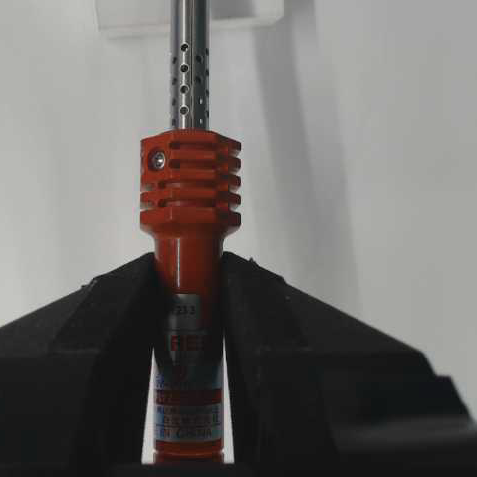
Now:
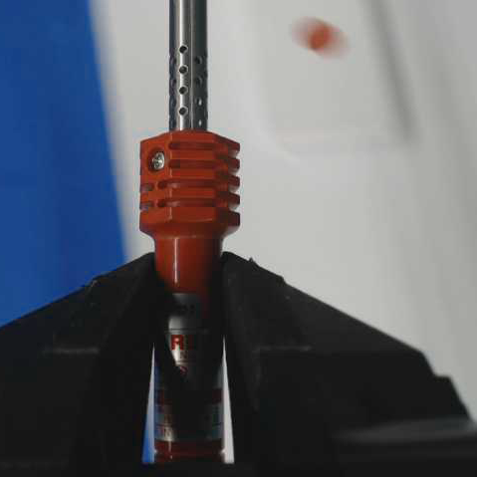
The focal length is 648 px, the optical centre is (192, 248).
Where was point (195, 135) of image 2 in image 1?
moved
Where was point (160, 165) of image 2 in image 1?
moved
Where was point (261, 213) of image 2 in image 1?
[71, 172]
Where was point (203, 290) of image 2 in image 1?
moved
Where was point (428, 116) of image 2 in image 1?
[326, 22]
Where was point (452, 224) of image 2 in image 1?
[340, 195]
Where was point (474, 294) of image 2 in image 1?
[356, 291]
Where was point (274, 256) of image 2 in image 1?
[90, 237]
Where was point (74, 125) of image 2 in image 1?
out of view
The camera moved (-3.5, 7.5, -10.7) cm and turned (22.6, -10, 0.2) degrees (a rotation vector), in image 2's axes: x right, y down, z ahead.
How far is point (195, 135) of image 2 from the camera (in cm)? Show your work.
In image 1: it moved, so can't triangulate
Depth by eye ≈ 14.6 cm
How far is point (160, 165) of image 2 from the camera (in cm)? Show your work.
In image 1: it moved, so can't triangulate
Depth by eye ≈ 15.2 cm
